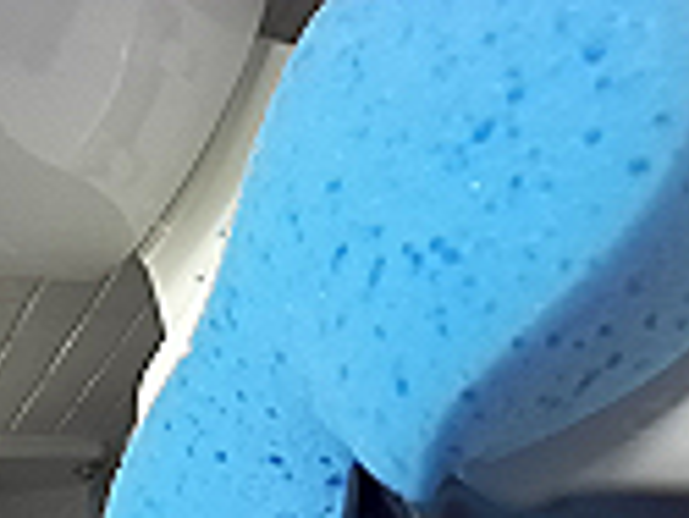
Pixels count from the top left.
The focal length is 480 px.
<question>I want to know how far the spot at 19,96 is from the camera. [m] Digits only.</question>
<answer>0.300</answer>
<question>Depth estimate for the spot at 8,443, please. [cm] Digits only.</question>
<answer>78.5</answer>
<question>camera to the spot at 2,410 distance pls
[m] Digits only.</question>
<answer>0.739</answer>
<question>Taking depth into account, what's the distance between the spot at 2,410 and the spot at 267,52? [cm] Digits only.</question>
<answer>74.1</answer>
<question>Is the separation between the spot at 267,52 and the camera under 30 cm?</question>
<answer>No.</answer>
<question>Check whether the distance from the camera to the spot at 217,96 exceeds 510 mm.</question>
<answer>No.</answer>
